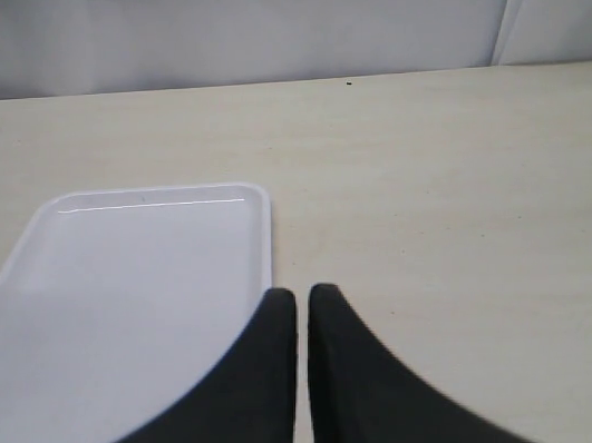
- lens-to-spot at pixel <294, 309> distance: 10.6 centimetres
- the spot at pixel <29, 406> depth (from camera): 31.8 centimetres
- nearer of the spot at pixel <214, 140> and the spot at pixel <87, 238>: The spot at pixel <87, 238>
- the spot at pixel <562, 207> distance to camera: 44.8 centimetres
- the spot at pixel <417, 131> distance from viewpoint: 56.3 centimetres
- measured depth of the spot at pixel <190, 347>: 34.8 centimetres
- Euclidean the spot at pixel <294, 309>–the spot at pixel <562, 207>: 40.4 centimetres
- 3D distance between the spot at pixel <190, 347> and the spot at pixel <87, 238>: 15.3 centimetres
